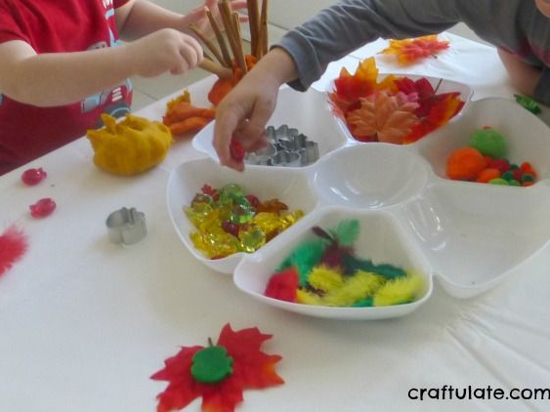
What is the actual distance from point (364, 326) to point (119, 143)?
0.34 m

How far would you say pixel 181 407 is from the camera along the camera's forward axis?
16.6 inches

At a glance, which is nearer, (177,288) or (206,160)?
(177,288)

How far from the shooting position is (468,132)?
2.23 ft

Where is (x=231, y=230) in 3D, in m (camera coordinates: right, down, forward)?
(-0.04, 0.02, 0.57)

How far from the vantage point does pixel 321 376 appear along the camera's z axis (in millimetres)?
433

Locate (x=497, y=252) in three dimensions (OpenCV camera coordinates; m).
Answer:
(0.20, 0.04, 0.53)

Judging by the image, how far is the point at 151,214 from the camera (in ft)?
2.01

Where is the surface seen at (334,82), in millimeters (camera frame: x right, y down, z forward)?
(75, -156, 752)

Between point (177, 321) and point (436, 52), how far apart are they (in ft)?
1.85

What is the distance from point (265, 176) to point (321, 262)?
0.14 meters

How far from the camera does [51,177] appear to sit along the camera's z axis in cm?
68

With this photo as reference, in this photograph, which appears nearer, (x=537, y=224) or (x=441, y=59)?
(x=537, y=224)

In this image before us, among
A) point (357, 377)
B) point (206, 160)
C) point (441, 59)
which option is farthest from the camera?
point (441, 59)

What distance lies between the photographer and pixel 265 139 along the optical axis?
0.63 meters

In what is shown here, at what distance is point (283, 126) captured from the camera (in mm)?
709

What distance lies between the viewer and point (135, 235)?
22.7 inches

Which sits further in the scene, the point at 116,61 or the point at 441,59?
the point at 441,59

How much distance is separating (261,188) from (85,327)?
226mm

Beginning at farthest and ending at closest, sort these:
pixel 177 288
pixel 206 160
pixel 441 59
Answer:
pixel 441 59, pixel 206 160, pixel 177 288

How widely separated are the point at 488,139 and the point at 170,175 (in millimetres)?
344

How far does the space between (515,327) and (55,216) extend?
0.45m

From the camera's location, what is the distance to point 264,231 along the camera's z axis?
0.56 m
